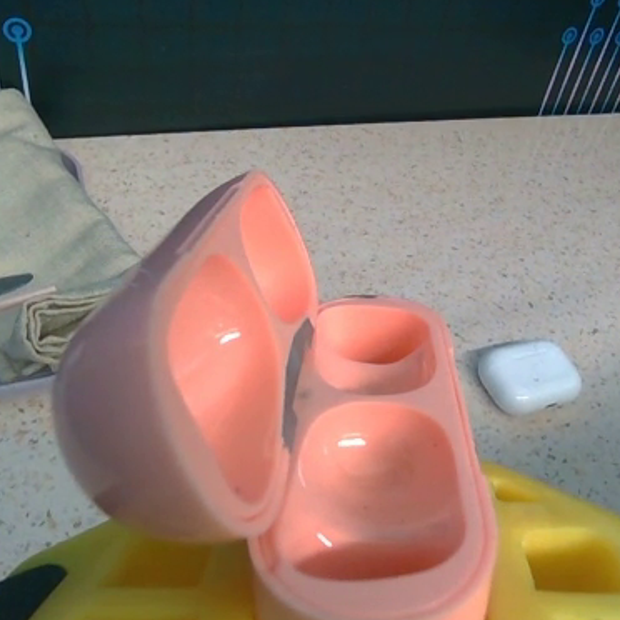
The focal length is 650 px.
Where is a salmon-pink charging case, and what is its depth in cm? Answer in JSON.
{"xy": [225, 410], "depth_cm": 6.0}
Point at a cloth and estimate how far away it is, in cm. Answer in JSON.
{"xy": [4, 210], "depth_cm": 39.7}
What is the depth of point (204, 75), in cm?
52.6
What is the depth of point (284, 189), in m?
0.51
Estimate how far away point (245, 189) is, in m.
0.08
